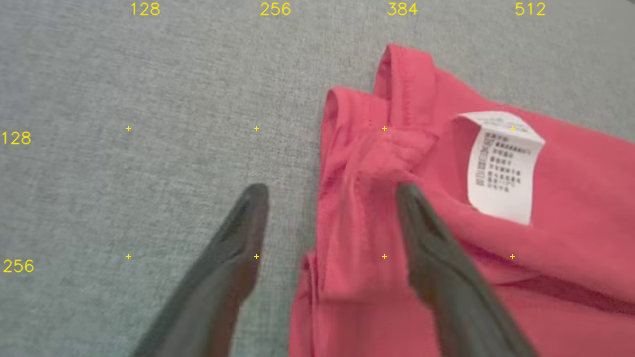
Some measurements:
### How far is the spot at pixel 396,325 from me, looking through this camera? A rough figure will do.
~5in.

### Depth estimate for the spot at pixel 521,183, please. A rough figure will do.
~5in.

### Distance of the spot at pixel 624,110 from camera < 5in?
No.

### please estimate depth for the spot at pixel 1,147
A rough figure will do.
~5in.

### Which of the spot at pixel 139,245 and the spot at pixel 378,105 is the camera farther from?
The spot at pixel 378,105.

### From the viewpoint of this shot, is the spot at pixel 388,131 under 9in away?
Yes.

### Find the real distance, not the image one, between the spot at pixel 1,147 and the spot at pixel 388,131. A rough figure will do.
~5in.

